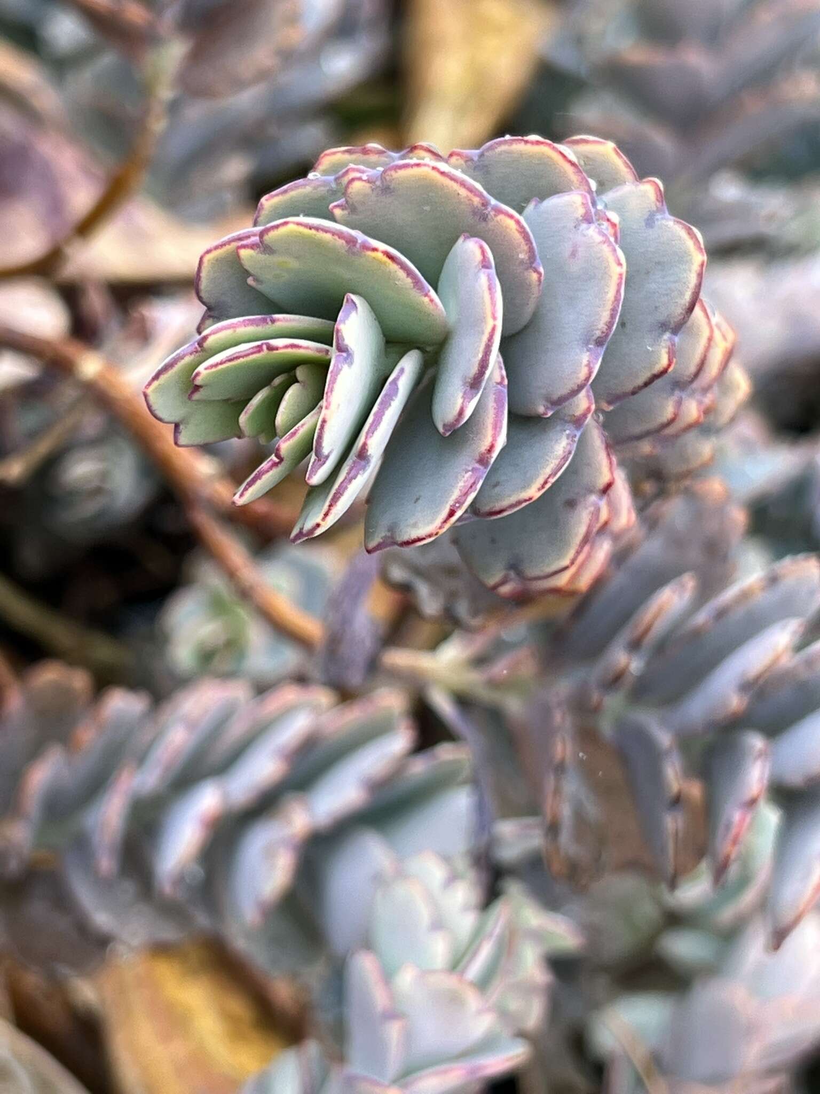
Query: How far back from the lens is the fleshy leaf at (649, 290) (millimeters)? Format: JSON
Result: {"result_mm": 175}
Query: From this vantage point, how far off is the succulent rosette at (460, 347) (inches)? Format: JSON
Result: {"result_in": 6.5}
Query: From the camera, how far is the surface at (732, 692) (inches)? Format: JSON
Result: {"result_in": 7.9}
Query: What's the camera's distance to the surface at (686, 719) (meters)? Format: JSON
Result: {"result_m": 0.210}
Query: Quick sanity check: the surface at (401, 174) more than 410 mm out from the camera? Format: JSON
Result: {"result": false}
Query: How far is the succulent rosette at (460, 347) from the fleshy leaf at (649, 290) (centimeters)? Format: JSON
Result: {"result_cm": 2.3}
